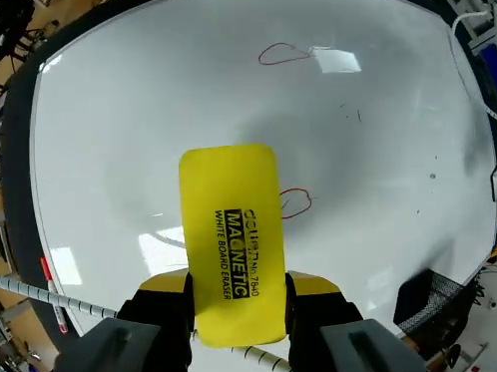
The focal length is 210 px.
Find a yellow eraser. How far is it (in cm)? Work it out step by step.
Location: (229, 183)
Edge pixels: (186, 249), (283, 242)
Size in pixels = sqrt((283 - 186)**2 + (249 - 242)**2) = 97 px
Real size ~ 4.6 cm
Depth = focal length * real size / size in pixels = 210 * 4.6 / 97 = 10.0 cm
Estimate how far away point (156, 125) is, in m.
0.199
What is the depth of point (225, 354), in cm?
19.6
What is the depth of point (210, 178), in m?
0.099
